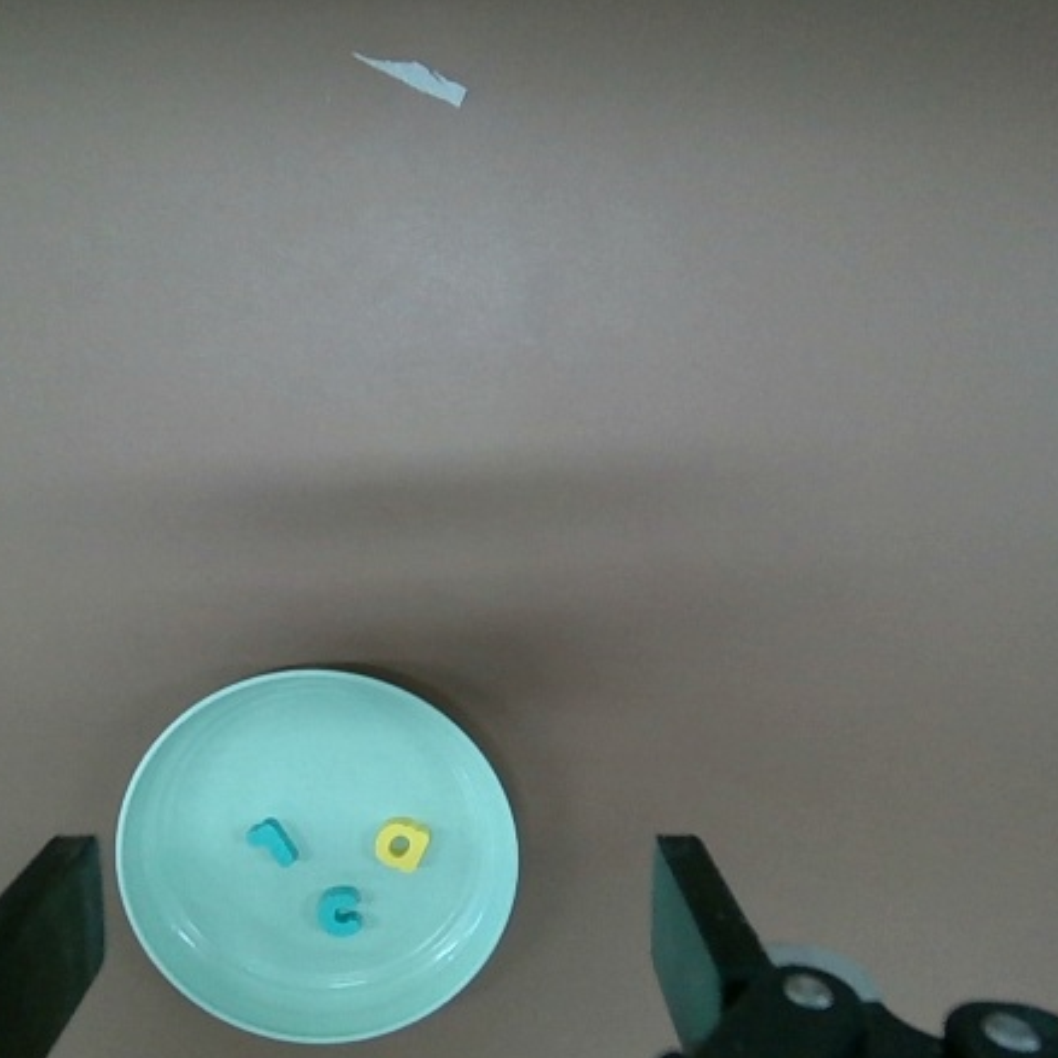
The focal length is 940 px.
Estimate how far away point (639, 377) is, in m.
0.450
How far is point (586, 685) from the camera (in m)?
0.471
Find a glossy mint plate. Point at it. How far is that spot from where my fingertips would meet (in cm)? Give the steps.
Where the fingertips would meet: pixel (380, 854), depth ≈ 16.4 cm
Glossy mint plate: pixel (312, 924), depth ≈ 48.3 cm
Forward = object depth - fingertip depth = 48.3 - 16.4 = 31.9 cm
Right of the fingertips ≈ -5.6 cm
Down from the fingertips ≈ 15.7 cm
Total distance = sqrt(forward^2 + right^2 + down^2) = sqrt(31.9^2 + (-5.6)^2 + 15.7^2) = 36.0 cm
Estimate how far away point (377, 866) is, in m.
0.479
